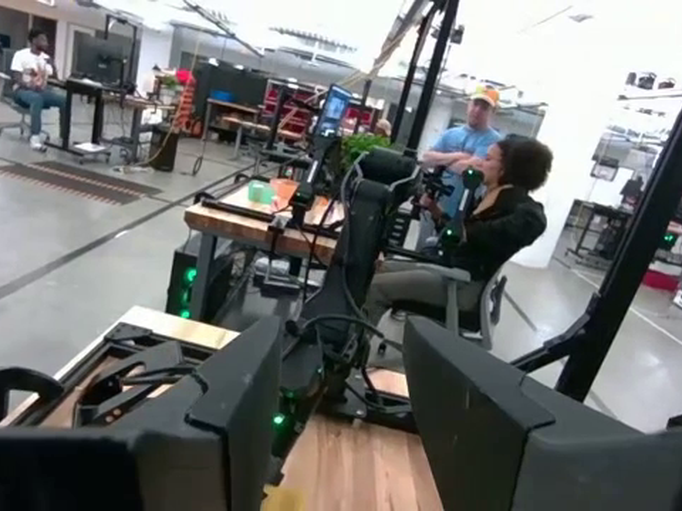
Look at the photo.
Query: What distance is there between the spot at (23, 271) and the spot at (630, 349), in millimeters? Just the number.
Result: 4773
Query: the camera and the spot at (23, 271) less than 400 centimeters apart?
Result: yes
